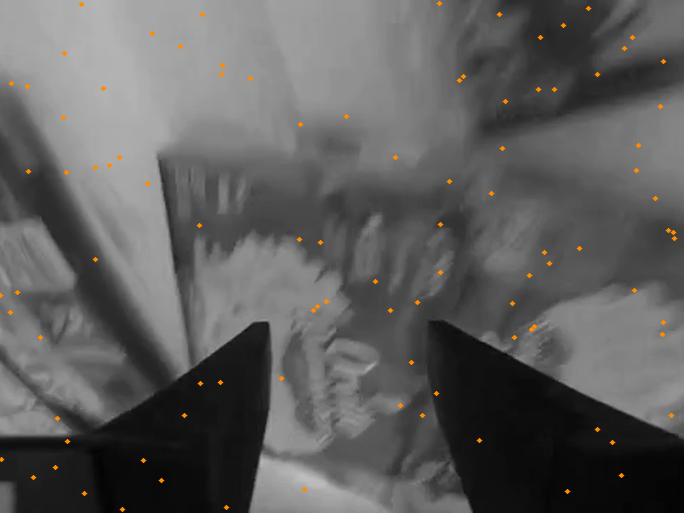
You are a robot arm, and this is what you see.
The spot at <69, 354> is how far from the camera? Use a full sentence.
The spot at <69, 354> appears at a camera distance of 22.8 cm.

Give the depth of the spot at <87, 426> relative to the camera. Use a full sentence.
From the look of it, the spot at <87, 426> is 27.3 cm from the camera.

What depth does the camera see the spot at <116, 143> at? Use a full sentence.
Seen from the camera, the spot at <116, 143> lies at a depth of 17.3 cm.

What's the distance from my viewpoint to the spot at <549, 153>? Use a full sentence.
The distance from the camera to the spot at <549, 153> is 14.1 cm.

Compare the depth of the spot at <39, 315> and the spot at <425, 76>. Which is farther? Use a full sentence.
Depth comparison of the spot at <39, 315> and the spot at <425, 76>: the farther is the spot at <39, 315>.

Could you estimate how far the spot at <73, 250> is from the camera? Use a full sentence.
The distance from the camera to the spot at <73, 250> comes out to 18.9 cm.

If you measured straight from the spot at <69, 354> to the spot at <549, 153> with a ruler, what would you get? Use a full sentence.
Between the spot at <69, 354> and the spot at <549, 153>, the distance is 23.6 cm.

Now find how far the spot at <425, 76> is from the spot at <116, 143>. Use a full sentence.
The direct distance between the spot at <116, 143> and the spot at <425, 76> works out to 11.7 cm.

